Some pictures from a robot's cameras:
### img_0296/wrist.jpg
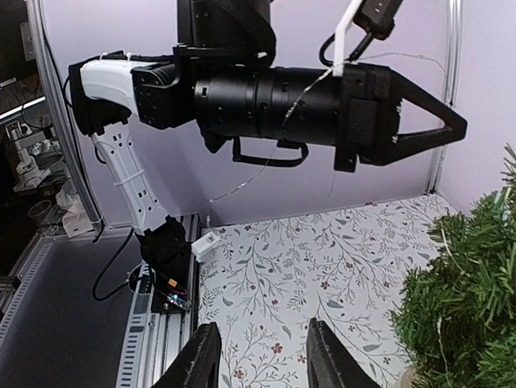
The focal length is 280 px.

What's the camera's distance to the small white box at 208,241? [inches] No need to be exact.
Roughly 25 in
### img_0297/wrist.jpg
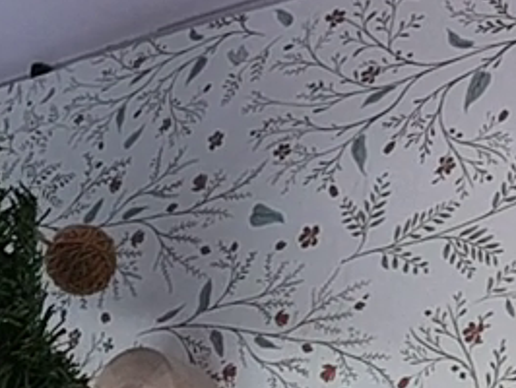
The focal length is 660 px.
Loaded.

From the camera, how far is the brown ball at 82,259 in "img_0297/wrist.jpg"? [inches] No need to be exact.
Roughly 19 in
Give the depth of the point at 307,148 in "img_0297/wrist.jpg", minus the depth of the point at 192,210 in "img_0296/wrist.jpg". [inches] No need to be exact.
-10 in
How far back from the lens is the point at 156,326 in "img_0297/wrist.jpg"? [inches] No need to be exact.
Roughly 20 in
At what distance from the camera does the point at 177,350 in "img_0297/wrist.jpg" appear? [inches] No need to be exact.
Roughly 19 in
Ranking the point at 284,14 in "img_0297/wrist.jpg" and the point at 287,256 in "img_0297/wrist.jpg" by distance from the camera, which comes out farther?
The point at 284,14 in "img_0297/wrist.jpg"
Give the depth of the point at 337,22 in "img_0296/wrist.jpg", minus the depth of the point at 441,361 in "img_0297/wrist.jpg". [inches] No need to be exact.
6 in
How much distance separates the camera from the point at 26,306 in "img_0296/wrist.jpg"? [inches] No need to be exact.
Roughly 19 in
